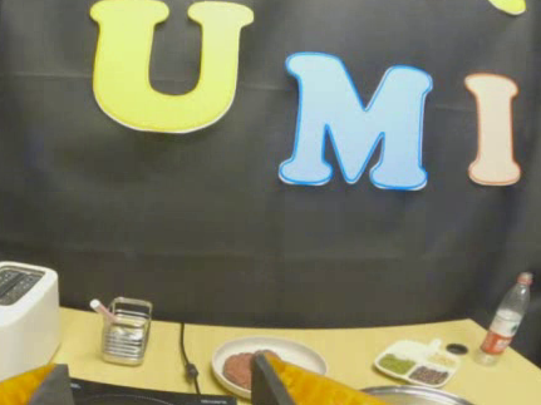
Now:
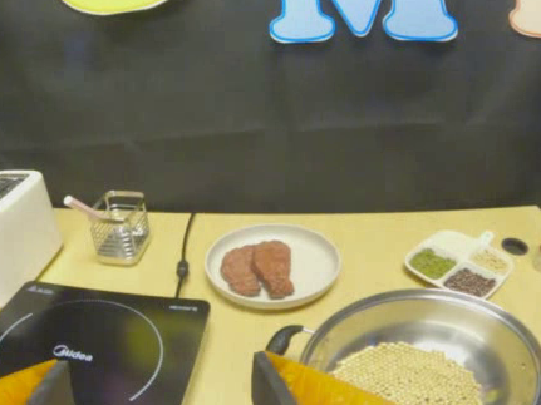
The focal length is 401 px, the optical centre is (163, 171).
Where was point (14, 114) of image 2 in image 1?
[15, 203]
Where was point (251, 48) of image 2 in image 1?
[259, 183]
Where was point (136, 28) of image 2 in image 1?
[160, 146]
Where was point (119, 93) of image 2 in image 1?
[131, 204]
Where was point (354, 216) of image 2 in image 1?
[321, 331]
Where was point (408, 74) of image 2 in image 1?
[382, 216]
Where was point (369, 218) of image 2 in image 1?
[335, 333]
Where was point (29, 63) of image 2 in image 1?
[46, 156]
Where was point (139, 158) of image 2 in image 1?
[135, 267]
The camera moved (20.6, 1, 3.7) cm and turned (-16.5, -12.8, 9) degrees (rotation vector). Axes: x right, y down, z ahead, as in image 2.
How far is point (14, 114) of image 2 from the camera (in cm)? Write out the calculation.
Match in image 1: (15, 203)
Lens distortion: too large to triangulate
Depth by eye: about 88.0 cm
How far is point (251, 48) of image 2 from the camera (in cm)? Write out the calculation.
Match in image 1: (259, 183)
Lens distortion: too large to triangulate
Depth by eye: about 71.3 cm
